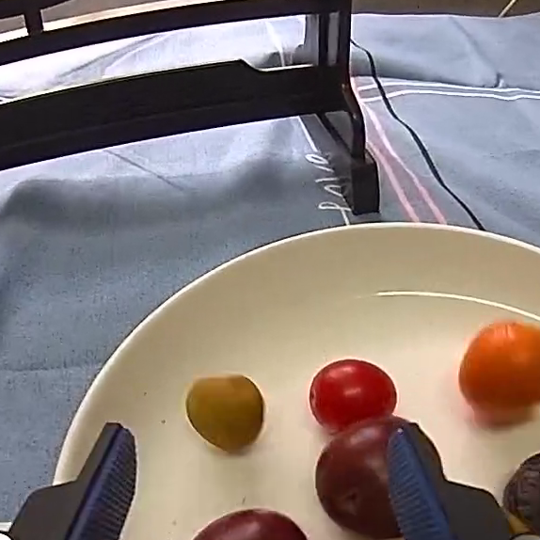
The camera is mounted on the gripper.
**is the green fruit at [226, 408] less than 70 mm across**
yep

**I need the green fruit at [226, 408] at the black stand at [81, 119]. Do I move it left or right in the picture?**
left

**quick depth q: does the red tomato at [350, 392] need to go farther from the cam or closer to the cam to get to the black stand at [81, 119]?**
farther

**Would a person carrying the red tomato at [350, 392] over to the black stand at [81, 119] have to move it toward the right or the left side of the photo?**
left

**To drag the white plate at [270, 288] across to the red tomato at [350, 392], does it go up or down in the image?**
down

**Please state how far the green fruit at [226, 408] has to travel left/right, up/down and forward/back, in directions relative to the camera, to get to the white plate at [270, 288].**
right: 16 mm, up: 42 mm and forward: 47 mm

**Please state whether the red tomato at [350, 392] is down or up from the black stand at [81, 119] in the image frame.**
down

